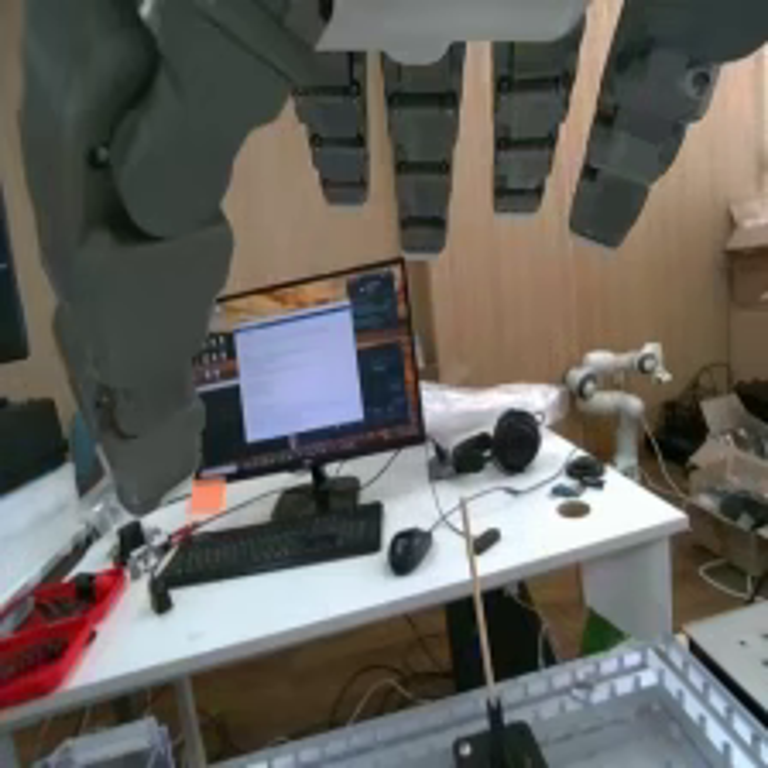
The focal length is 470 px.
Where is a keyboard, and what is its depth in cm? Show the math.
Location: (279, 546)
Opposite edges: (171, 564), (380, 527)
Size in the image = sqrt((380 - 171)^2 + (564 - 527)^2) = 212 px
Physical size ≈ 42.3 cm
Distance from the camera = focal length * physical size / size in the image = 470 * 42.3 / 212 = 93.8 cm
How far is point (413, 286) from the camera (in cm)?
267.1
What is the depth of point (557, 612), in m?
1.813
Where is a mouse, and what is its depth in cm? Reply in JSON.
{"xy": [409, 546], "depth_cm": 79.2}
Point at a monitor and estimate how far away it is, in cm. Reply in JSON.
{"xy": [313, 375], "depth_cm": 105.4}
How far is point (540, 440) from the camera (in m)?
1.047
